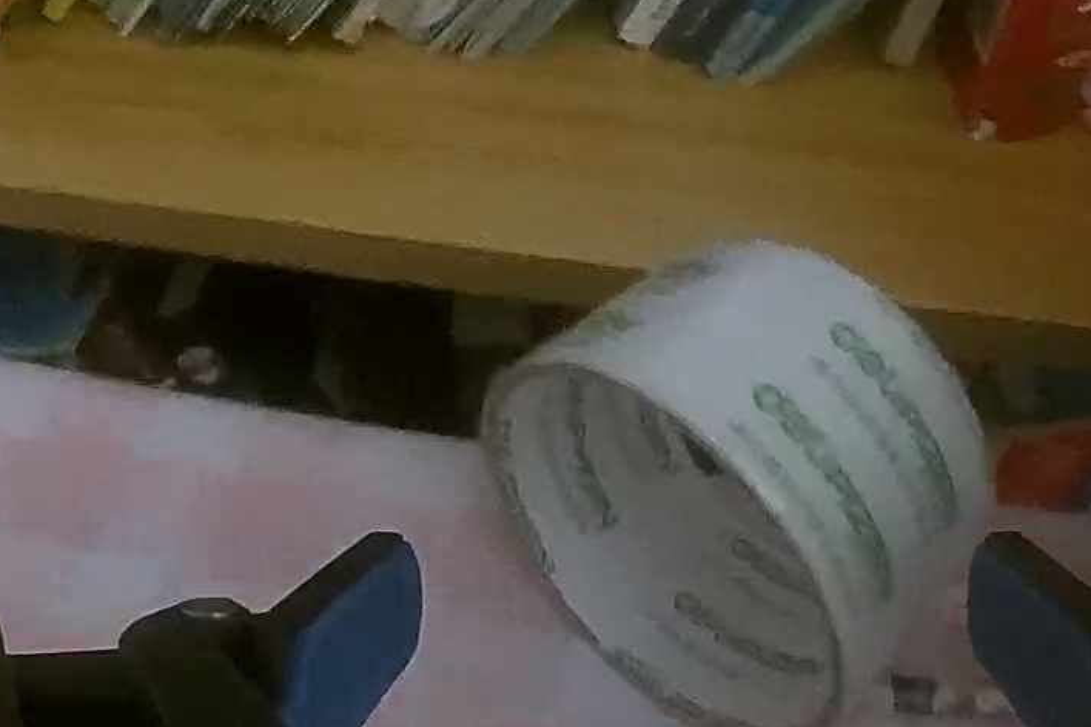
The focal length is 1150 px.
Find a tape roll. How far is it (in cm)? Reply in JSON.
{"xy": [746, 473], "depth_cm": 15.9}
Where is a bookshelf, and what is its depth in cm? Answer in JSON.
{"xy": [550, 174], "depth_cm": 27.0}
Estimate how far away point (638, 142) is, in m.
0.282
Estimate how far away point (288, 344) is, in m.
0.365
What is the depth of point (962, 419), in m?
0.183
